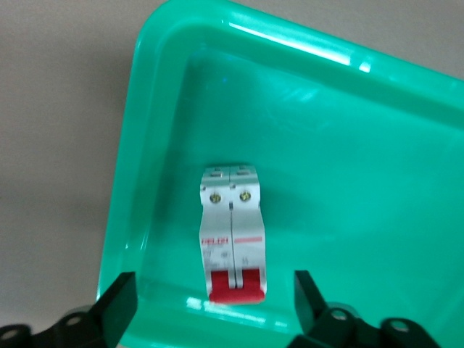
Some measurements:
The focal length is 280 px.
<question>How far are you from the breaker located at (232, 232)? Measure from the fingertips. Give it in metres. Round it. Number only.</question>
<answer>0.03</answer>
